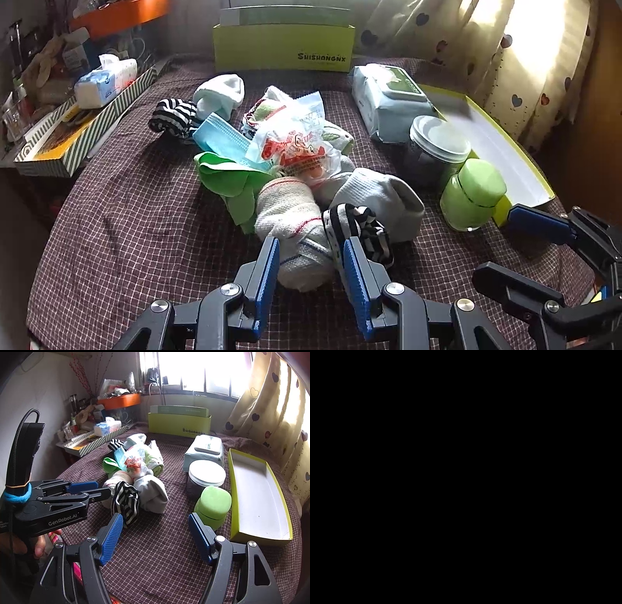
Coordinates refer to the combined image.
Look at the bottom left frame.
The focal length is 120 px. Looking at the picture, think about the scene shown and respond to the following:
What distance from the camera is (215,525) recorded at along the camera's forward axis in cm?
15.3

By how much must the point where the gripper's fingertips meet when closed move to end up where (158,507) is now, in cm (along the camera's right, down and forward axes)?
(0.4, 0.4, 6.9)

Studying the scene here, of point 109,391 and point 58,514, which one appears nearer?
point 58,514

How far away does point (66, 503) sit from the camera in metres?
0.099

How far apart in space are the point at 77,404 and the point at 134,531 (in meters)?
1.194

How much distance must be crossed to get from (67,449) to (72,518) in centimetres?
60.1

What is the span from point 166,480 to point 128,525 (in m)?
0.139

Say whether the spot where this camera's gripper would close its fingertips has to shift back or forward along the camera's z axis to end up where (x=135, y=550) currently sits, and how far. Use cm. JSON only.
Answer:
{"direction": "forward", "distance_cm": 3.4}

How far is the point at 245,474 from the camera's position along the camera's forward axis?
27.0 cm

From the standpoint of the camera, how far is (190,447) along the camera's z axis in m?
0.276

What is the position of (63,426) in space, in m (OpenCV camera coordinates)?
(-0.724, -0.453, 0.656)

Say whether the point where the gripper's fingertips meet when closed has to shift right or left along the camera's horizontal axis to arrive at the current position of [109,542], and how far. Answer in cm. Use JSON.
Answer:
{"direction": "left", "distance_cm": 3.5}

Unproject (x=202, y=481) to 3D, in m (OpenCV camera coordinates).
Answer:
(0.079, -0.003, 0.185)

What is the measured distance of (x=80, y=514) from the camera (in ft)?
0.346

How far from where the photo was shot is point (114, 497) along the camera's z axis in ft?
0.638

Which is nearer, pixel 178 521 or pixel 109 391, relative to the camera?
pixel 178 521

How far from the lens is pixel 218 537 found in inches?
2.80

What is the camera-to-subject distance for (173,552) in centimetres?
15.8

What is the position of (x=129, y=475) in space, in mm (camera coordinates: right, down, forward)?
(-54, -16, 247)

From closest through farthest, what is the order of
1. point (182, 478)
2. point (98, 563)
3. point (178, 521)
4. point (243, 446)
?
point (98, 563) → point (178, 521) → point (182, 478) → point (243, 446)

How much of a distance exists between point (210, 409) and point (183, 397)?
0.176m

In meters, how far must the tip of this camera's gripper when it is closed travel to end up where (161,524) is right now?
0.075

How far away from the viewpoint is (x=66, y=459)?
0.924 metres

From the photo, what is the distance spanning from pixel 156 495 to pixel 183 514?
60 millimetres

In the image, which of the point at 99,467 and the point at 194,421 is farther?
the point at 194,421

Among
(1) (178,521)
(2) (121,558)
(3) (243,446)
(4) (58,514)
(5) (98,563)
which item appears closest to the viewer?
(5) (98,563)

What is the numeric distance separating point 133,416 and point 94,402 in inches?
13.91
